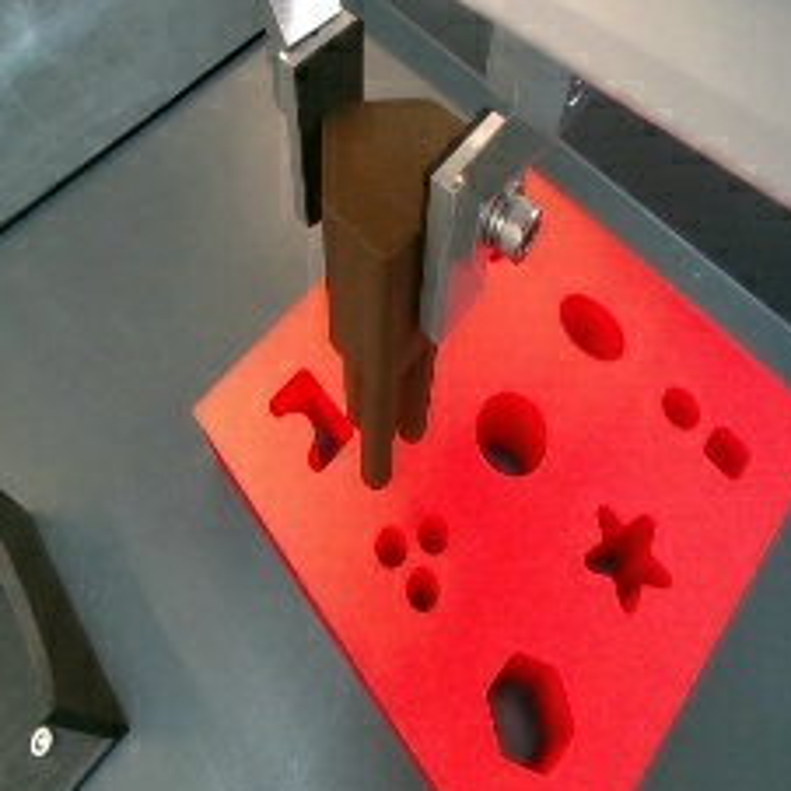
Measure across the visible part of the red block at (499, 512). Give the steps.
True size ≈ 23.0 cm
Edges: (350, 662), (699, 313)
Size in the image = √((699 - 350)² + (662 - 313)²) = 494 px
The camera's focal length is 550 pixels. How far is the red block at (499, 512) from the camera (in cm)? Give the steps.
Depth = focal length × true size / size in the image = 550 × 23.0 / 494 = 25.6 cm
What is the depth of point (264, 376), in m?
0.293
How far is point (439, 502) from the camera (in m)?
0.261
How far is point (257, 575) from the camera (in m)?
0.302
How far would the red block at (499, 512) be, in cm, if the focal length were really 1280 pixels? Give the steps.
Depth = focal length × true size / size in the image = 1280 × 23.0 / 494 = 59.6 cm
